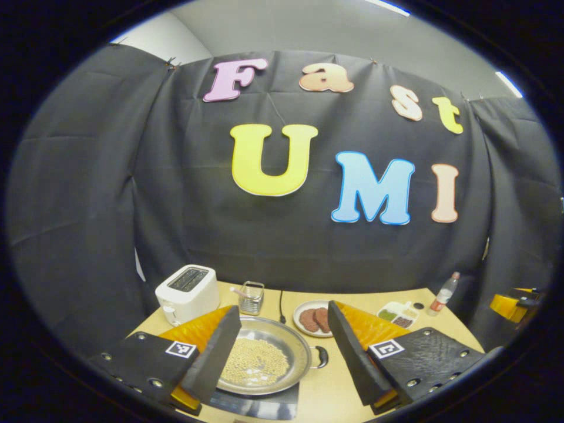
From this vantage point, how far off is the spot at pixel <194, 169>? Approximately 0.697m.
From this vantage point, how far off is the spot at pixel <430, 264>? Approximately 0.720m.
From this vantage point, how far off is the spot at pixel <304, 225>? Approximately 0.720m.
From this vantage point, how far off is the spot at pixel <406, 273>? Approximately 0.733m.
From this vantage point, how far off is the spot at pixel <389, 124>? Approximately 0.639m.
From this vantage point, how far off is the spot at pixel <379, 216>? Approximately 0.701m.
